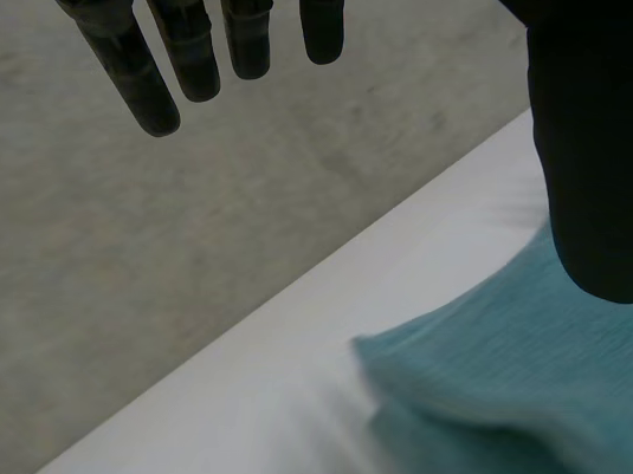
> whats closer to the camera the spot at pixel (288, 407) or the spot at pixel (103, 241)
A. the spot at pixel (103, 241)
B. the spot at pixel (288, 407)
B. the spot at pixel (288, 407)
> Find the distance between the spot at pixel (524, 219) and the spot at pixel (288, 407).
A. 29 centimetres
B. 13 centimetres
A. 29 centimetres
> Which is nearer in depth, the spot at pixel (438, 234) or the spot at pixel (524, 219)?
A. the spot at pixel (438, 234)
B. the spot at pixel (524, 219)
B. the spot at pixel (524, 219)
> Estimate the camera's range to the spot at pixel (17, 63).
A. 106 centimetres
B. 76 centimetres
C. 149 centimetres
D. 54 centimetres
D. 54 centimetres
